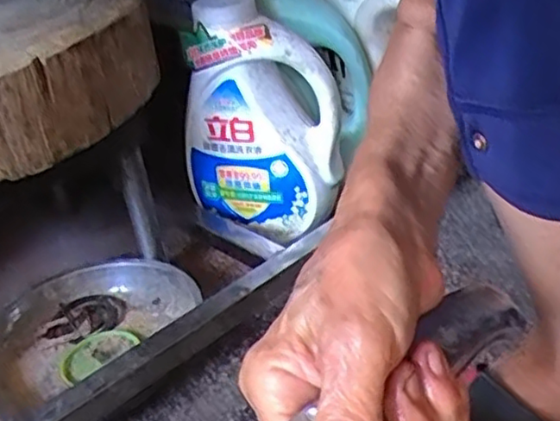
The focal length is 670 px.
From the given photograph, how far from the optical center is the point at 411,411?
237mm

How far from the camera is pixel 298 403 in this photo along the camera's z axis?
0.24 m

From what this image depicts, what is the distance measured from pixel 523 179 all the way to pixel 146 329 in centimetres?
46.9

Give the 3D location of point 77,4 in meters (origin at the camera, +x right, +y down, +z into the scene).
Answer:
(-0.189, -0.192, 0.619)

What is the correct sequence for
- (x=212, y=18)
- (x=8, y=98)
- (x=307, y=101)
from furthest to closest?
(x=307, y=101)
(x=212, y=18)
(x=8, y=98)

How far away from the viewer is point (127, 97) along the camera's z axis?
58.8 centimetres

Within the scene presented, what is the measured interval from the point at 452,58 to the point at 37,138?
338 millimetres

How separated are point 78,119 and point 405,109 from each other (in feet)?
0.96

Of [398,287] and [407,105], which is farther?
[407,105]

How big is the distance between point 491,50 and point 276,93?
42.5cm

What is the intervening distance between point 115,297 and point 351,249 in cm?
49.5

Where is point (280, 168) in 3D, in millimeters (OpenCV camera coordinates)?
(1, -44, 698)

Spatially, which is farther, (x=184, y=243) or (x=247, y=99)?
(x=184, y=243)

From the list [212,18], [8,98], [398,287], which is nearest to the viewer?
[398,287]

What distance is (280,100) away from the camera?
68.3 centimetres

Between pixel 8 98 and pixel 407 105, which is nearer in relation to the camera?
pixel 407 105

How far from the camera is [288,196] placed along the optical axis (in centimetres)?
71.1

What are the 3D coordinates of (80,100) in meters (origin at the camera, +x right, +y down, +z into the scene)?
(-0.158, -0.087, 0.529)

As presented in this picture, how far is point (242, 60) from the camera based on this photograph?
2.162 feet

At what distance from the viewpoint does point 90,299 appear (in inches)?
27.62

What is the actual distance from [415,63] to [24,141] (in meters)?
0.30

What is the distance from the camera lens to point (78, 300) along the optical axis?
0.70 meters

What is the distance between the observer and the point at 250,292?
0.58 meters
